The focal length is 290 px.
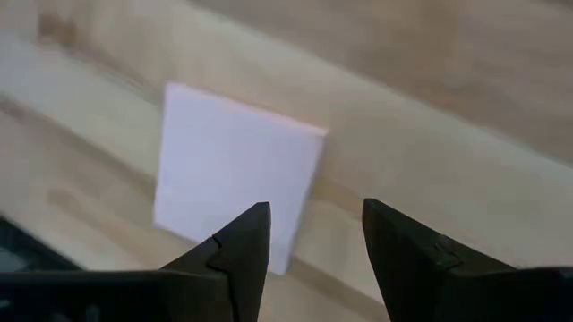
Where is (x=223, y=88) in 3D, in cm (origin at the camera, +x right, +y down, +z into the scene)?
(-3.0, -3.2, 12.7)

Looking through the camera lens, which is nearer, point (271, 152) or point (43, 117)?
point (271, 152)

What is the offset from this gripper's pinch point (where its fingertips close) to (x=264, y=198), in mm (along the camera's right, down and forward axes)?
(-24, -1, 28)

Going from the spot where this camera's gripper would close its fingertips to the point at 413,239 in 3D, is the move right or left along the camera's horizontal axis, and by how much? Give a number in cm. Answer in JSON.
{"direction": "right", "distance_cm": 2.0}

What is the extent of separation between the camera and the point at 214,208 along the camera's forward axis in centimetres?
14.8

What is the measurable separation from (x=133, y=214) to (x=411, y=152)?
0.498ft

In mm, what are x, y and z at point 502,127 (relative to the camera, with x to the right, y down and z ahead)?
(74, -12, 101)

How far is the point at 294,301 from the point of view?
149mm

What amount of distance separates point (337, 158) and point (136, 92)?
10.3 cm

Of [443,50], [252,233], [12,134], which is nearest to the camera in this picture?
[252,233]

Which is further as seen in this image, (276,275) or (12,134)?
(12,134)

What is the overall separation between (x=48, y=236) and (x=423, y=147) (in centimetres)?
24.2

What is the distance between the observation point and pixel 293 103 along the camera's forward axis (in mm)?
119

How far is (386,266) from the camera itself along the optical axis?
84 mm

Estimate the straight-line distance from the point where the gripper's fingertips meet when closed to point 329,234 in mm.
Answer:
28

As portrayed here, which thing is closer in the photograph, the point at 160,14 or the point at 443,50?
the point at 443,50

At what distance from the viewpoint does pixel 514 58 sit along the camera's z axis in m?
0.094

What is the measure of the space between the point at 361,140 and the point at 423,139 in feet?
0.075

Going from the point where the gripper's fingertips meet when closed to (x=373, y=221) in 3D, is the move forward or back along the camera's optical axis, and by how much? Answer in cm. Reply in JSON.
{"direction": "back", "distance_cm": 1.8}

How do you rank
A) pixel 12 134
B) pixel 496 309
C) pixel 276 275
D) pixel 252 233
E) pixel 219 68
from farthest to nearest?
pixel 12 134
pixel 276 275
pixel 219 68
pixel 252 233
pixel 496 309

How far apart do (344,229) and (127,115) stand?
122 mm

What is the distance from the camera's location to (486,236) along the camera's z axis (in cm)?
11.2

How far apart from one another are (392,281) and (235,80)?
96mm

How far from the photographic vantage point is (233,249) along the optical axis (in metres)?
0.068

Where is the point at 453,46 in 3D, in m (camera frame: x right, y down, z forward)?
(0.055, -0.039, 0.098)

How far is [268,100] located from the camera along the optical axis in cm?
12.2

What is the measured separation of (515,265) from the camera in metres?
0.112
